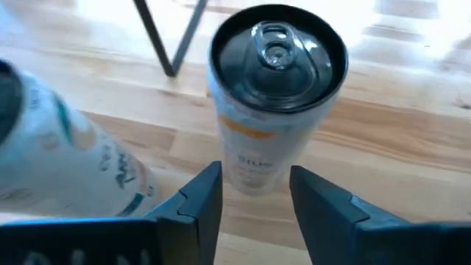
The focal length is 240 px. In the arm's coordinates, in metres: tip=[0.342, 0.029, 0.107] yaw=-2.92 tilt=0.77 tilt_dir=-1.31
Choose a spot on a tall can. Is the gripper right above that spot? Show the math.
Tall can: at (277, 70)
Where the gripper would land: (257, 204)
Gap right in the picture ≈ 0.004 m
Gap up in the picture ≈ 0.029 m
Picture right, in the arm's axes = (cos(yaw), sin(yaw)) = (cos(-2.92), sin(-2.92)) = (-0.976, -0.220)
Picture up, in the arm's axes = (-sin(yaw), cos(yaw)) = (0.220, -0.976)
Move = gap right * picture right + gap up * picture up = 0.004 * (-0.976, -0.220) + 0.029 * (0.220, -0.976) = (0.002, -0.029) m
Goal = tip + move = (0.342, 0.029) + (0.002, -0.029) = (0.344, 0.000) m
Length of the move = sqrt(0.002^2 + (-0.029)^2) = 0.029 m
Lined up (within 0.02 m)? 0.029 >= 0.02, so no
